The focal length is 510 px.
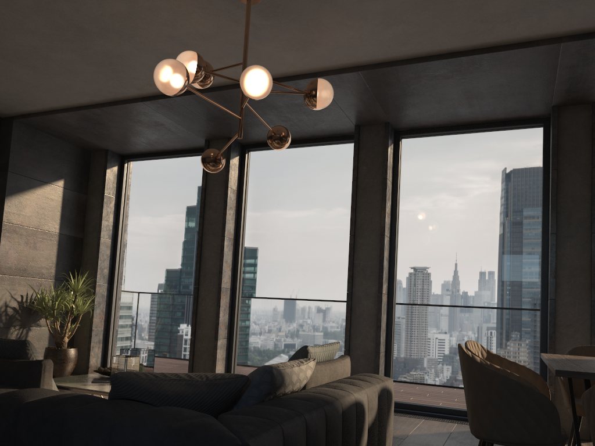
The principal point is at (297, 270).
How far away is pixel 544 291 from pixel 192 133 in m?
4.22

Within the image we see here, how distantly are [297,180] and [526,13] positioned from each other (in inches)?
122

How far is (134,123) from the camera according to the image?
19.2 feet

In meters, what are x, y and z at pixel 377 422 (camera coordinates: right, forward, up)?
(0.43, 2.77, -0.82)

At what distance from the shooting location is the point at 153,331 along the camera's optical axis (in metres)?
6.67

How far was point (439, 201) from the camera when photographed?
5398 mm

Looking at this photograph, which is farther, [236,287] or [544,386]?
[236,287]

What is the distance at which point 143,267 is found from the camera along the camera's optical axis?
6845 mm

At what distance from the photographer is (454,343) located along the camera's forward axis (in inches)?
205

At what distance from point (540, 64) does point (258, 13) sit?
2237 millimetres

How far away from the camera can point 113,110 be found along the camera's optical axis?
551 centimetres

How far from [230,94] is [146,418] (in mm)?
3953

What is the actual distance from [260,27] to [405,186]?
243 centimetres

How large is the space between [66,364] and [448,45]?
5278 millimetres

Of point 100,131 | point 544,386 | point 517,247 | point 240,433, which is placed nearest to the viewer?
point 240,433

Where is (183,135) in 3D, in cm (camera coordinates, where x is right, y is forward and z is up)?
(-137, 618, 162)

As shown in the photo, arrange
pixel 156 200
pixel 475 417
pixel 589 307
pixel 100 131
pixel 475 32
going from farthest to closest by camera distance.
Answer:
pixel 156 200
pixel 100 131
pixel 589 307
pixel 475 32
pixel 475 417

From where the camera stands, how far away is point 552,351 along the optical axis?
4577 millimetres

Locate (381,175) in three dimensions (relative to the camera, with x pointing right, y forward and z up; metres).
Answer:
(0.88, 5.40, 0.99)

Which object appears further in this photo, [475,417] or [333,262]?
[333,262]

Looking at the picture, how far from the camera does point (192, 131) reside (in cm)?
602

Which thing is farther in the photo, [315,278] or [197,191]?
[197,191]

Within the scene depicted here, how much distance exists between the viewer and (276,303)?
6025 millimetres
